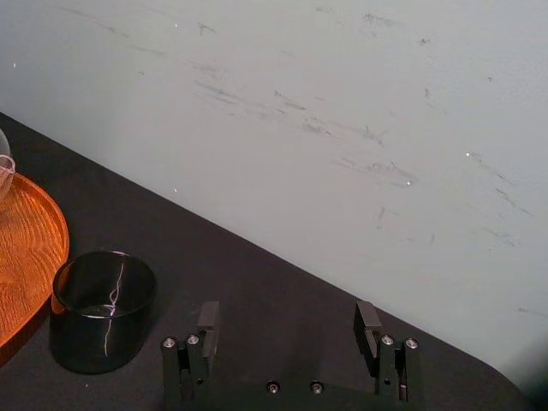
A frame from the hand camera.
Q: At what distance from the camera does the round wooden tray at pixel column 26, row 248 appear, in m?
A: 0.295 m
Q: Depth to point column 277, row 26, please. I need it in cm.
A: 35.2 cm
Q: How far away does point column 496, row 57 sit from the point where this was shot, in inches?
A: 12.0 in
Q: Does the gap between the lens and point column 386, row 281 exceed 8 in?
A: yep
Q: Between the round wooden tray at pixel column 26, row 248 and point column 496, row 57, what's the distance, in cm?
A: 45.5 cm
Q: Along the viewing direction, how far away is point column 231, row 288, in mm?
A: 351 mm
